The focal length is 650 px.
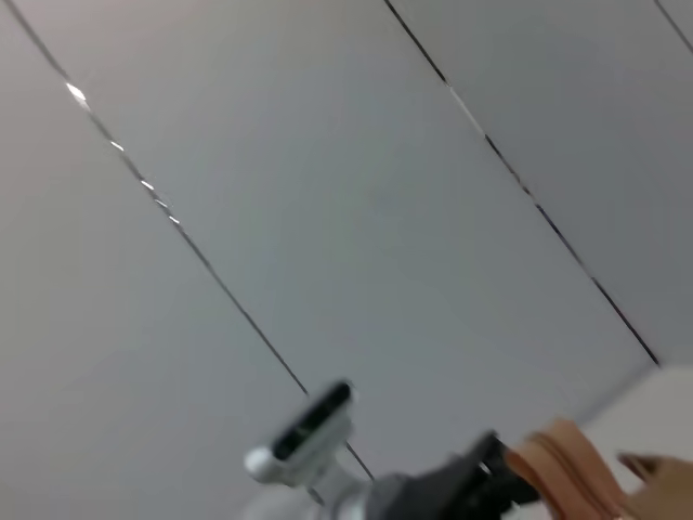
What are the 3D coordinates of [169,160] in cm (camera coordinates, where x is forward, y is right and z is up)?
(83.4, -23.4, 12.7)

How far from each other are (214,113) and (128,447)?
1.428 feet

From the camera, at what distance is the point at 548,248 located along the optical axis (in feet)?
2.915

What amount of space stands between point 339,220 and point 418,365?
0.719 ft

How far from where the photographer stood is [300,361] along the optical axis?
33.49 inches

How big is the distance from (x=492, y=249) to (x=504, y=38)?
27.7 cm

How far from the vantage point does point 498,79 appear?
866mm

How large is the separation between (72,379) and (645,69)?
83.5 cm

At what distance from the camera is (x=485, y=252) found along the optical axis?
2.889 feet

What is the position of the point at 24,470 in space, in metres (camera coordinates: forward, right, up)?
(0.808, -0.402, -0.256)

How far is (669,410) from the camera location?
30.20 inches

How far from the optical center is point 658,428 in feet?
2.455

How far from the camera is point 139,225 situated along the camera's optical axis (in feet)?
2.717

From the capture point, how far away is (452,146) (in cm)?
87.4

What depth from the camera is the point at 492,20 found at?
86.3 centimetres

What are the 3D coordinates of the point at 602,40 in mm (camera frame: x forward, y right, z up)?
(868, 326, 290)

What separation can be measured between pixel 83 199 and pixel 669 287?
30.22 inches

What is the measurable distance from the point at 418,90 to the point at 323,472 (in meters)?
0.563
